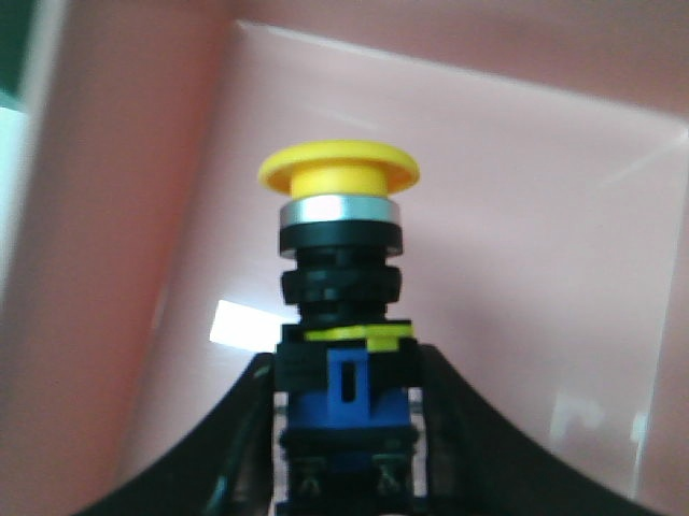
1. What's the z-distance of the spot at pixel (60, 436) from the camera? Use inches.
approx. 7.3 in
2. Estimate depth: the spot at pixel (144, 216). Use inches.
approx. 8.2 in
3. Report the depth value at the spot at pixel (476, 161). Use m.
approx. 0.238 m
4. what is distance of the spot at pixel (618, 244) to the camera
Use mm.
approx. 233 mm
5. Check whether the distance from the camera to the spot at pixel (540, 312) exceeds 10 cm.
yes
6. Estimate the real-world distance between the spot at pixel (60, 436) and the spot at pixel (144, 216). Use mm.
approx. 83 mm
